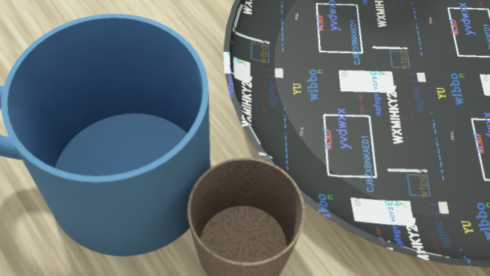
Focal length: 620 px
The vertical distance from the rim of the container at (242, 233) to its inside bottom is 43 mm.
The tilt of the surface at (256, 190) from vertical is 4 deg.
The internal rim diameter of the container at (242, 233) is 48 mm.
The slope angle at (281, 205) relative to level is 86 deg.
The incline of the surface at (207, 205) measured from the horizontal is 86 deg.
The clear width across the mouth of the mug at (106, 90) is 79 mm.
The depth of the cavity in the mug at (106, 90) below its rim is 77 mm.
